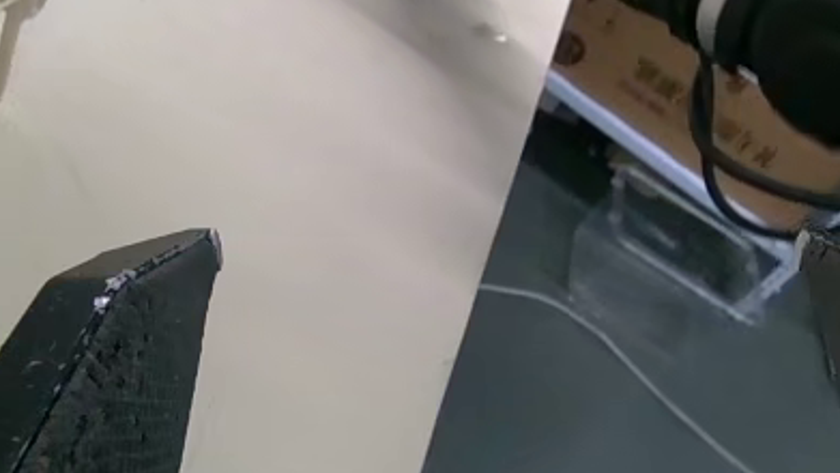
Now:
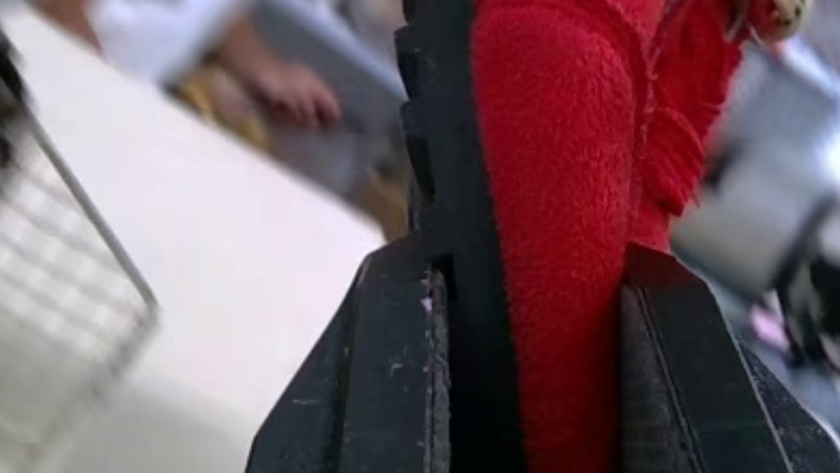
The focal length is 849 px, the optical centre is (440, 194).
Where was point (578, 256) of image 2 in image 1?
moved
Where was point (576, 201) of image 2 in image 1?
moved
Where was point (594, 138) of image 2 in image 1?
moved
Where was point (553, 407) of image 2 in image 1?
moved
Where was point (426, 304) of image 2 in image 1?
on the gripper
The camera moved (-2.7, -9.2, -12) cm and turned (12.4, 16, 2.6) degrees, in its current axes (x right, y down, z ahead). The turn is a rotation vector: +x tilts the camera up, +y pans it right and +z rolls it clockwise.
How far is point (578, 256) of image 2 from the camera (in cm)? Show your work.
Same point in image 1: it moved, so can't triangulate
Depth by eye ≈ 7.9 cm
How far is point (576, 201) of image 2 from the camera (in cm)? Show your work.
Same point in image 1: it moved, so can't triangulate
Depth by eye ≈ 8.0 cm
